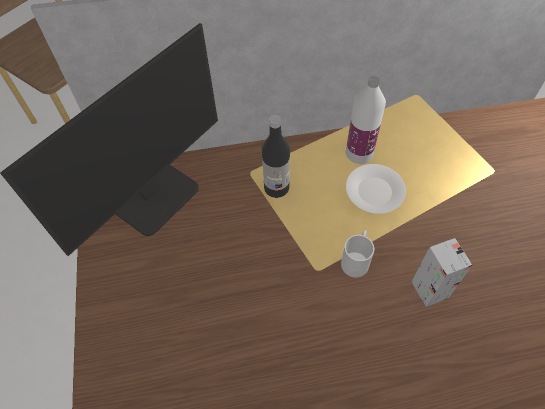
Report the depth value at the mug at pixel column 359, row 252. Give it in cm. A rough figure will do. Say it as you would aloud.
One hundred thirty-six centimetres
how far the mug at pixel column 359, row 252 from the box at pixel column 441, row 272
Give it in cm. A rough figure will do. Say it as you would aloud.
Twenty-seven centimetres
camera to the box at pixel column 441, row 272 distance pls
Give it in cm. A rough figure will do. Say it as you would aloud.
One hundred thirteen centimetres
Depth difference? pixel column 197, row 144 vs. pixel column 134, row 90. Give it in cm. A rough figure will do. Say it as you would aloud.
Seventy-nine centimetres
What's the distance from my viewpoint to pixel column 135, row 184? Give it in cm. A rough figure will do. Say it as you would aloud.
One hundred thirty-six centimetres
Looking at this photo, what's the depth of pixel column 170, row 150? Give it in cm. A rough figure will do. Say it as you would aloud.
One hundred forty-one centimetres
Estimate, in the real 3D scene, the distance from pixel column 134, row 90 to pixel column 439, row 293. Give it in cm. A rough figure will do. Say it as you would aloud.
Eighty-eight centimetres
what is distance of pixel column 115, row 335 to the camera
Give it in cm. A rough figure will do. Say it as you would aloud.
One hundred twenty-seven centimetres
